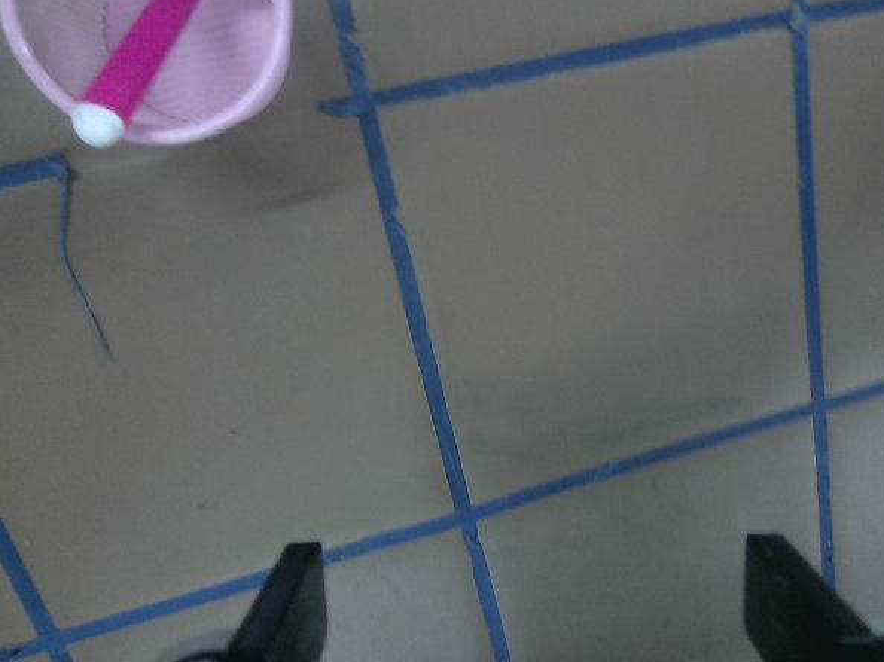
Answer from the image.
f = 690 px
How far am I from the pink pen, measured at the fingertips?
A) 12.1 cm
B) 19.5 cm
B
